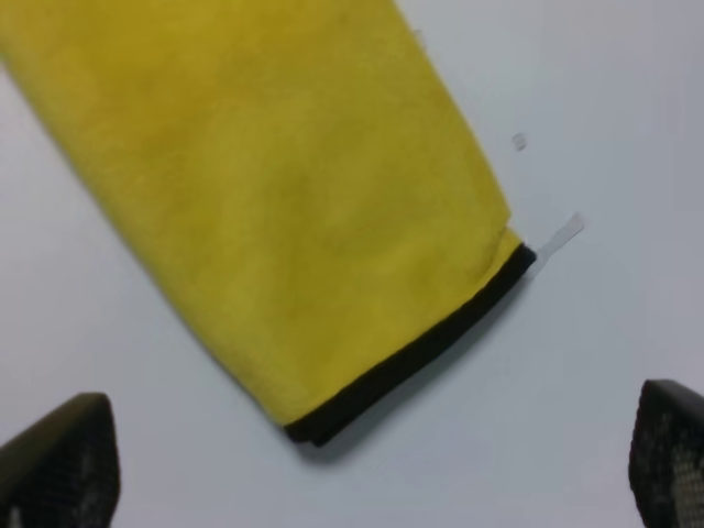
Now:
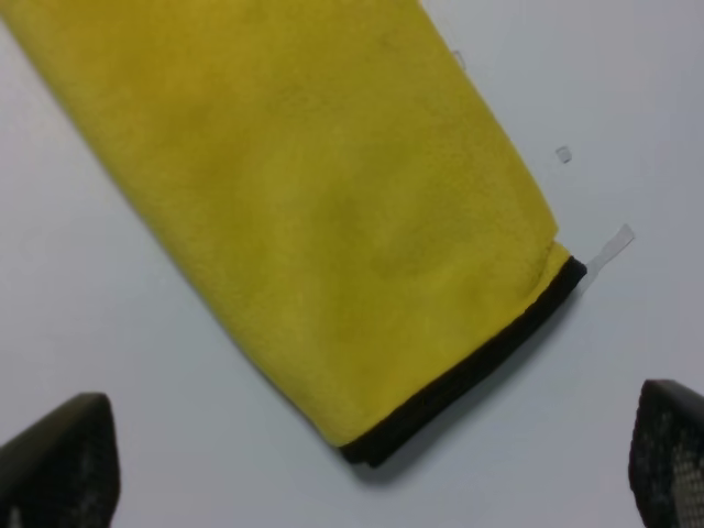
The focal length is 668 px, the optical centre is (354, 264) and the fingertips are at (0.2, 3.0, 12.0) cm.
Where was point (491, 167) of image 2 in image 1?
[447, 150]
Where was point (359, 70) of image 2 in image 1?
[317, 47]
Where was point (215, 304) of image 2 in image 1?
[160, 278]
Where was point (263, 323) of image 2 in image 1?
[210, 300]
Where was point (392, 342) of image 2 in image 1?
[341, 322]
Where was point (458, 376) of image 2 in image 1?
[406, 357]
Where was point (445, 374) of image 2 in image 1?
[394, 355]
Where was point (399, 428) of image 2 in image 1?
[346, 408]
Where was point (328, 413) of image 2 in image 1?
[273, 391]
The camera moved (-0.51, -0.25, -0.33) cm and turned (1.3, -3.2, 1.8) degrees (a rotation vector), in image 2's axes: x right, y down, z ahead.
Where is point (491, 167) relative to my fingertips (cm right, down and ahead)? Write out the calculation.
Same point in image 1: (447, 150)
Lens distortion: small
Without the rotation = (447, 150) rotated by (-1.3, 3.2, -1.8) degrees = (482, 161)
Disparity in x = 482 - 491 = -9 px, too small to triangulate
Depth ≈ 29.4 cm
Right of the camera = (x - centre x) × depth / focal length = (491 - 354) × 29.4 / 668 = 6.0 cm
Down from the camera = (y - centre y) × depth / focal length = (167 - 264) × 29.4 / 668 = -4.3 cm
From the fingertips = (right, down, depth) - fingertips = (6.0, -4.3, 29.4) - (0.2, 3.0, 12.0) = (5.8, -7.3, 17.4) cm
Between the fingers? no
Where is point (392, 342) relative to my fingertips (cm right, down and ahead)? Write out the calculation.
Same point in image 1: (341, 322)
Lens distortion: small
Without the rotation = (341, 322) rotated by (-1.3, 3.2, -1.8) degrees = (380, 337)
Disparity in x = 380 - 392 = -12 px
Pixels from centre = 380 - 354 = 26 px
Depth = (focal length × move right - pixels from centre × move ahead) / disparity = (668 × (-0.51) - 26 × (-0.33)) / (-12) = (-340.68 - (-8.58)) / (-12) = -332.1 / (-12) = 27.7 cm
Right of the camera = (x - centre x) × depth / focal length = (392 - 354) × 27.7 / 668 = 1.6 cm
Down from the camera = (y - centre y) × depth / focal length = (342 - 264) × 27.7 / 668 = 3.2 cm
From the fingertips = (right, down, depth) - fingertips = (1.6, 3.2, 27.7) - (0.2, 3.0, 12.0) = (1.4, 0.2, 15.7) cm
Between the fingers? no
